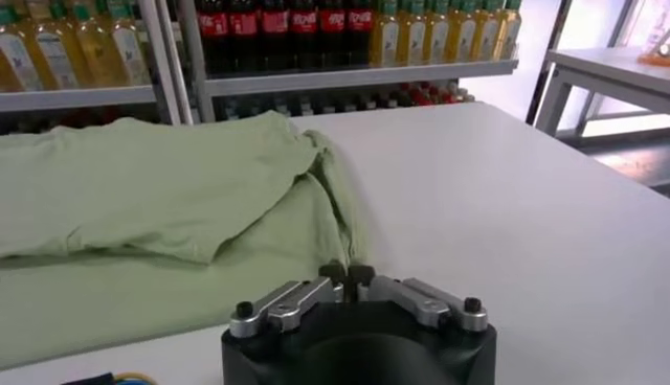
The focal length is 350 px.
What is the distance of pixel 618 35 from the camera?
68.13 inches

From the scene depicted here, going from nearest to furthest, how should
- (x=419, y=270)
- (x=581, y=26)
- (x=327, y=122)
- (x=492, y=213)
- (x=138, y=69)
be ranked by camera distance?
(x=419, y=270) → (x=492, y=213) → (x=327, y=122) → (x=138, y=69) → (x=581, y=26)

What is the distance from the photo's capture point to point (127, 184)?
1.012 feet

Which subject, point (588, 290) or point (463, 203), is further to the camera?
point (463, 203)

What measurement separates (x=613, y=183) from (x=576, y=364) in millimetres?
223

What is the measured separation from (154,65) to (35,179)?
0.46m

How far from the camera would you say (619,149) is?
2149mm

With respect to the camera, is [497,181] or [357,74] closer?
[497,181]

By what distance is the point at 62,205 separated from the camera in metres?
0.28

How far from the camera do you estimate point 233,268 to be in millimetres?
237

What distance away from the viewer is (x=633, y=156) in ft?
6.80

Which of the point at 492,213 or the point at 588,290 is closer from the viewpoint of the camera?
the point at 588,290

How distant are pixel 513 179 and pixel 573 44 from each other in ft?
6.18

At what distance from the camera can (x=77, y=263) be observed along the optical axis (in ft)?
0.76

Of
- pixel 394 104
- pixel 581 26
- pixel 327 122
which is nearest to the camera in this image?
pixel 327 122

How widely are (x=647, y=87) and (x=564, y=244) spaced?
64.2 centimetres

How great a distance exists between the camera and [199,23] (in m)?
0.78

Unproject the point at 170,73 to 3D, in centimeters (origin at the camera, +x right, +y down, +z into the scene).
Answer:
(-34.1, -24.7, 69.4)

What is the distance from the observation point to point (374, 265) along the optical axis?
23.7 centimetres

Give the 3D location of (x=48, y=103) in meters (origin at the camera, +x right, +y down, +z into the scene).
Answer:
(-0.640, -0.206, 0.758)

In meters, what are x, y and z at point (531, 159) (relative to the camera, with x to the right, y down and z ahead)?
(0.203, -0.039, 0.364)

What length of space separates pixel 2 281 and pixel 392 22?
0.89 metres

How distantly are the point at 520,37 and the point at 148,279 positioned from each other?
1814 millimetres
